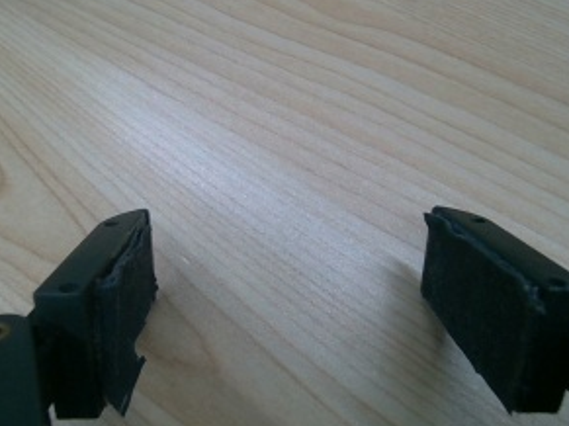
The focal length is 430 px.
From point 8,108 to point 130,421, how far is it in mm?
103

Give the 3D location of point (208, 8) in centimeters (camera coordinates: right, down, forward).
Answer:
(-2.9, -7.8, 15.9)

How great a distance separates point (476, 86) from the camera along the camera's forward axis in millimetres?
147

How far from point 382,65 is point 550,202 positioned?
0.223 feet

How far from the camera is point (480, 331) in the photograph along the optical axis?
2.97 inches

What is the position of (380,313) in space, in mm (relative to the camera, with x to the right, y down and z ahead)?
(23, 24, 105)

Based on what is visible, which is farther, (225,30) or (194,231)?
(225,30)

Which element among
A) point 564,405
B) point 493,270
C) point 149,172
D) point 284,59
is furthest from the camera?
point 284,59

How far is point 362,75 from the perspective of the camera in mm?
146

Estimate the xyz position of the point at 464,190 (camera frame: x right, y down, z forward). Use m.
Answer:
(0.051, -0.006, 0.125)

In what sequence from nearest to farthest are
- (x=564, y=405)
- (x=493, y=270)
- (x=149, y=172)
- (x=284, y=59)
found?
(x=493, y=270) < (x=564, y=405) < (x=149, y=172) < (x=284, y=59)

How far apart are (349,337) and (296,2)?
128 mm

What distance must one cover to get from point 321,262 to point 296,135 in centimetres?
4.2

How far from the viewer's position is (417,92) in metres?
0.14

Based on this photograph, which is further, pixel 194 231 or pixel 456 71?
pixel 456 71

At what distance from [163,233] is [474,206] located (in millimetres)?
86

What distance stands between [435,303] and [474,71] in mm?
92

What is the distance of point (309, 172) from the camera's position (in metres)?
0.12

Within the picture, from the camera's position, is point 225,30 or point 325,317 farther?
point 225,30

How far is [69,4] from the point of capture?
0.16 meters

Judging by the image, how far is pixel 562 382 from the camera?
66 millimetres

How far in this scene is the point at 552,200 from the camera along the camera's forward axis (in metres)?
0.12

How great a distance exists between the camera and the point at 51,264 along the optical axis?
0.341 feet
